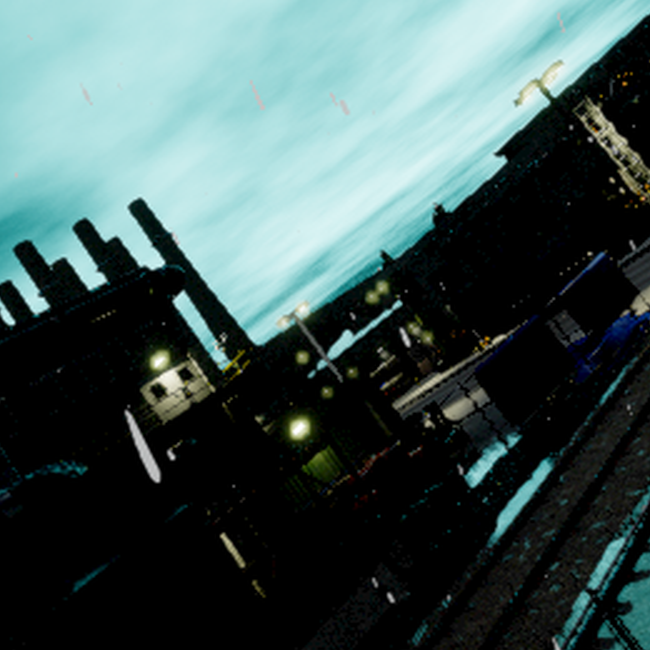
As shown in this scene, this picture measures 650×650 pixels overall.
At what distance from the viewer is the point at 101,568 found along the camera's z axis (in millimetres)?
10366

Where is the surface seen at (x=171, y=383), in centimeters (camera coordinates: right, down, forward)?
(-682, 245, 3621)

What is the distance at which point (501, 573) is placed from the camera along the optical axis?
55.1 feet

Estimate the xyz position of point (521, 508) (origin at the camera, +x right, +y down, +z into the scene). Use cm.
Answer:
(487, 443, 2029)

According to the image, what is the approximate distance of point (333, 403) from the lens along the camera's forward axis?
30262mm

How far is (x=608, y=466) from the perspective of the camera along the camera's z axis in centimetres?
1761

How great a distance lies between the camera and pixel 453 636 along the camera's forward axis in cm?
1561

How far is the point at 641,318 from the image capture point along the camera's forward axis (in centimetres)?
3052

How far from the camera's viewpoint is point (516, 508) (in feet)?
68.1

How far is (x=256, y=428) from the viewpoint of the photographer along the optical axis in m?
37.4

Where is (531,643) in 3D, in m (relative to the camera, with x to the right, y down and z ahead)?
(3.29, 4.98, 13.25)

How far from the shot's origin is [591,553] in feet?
48.4
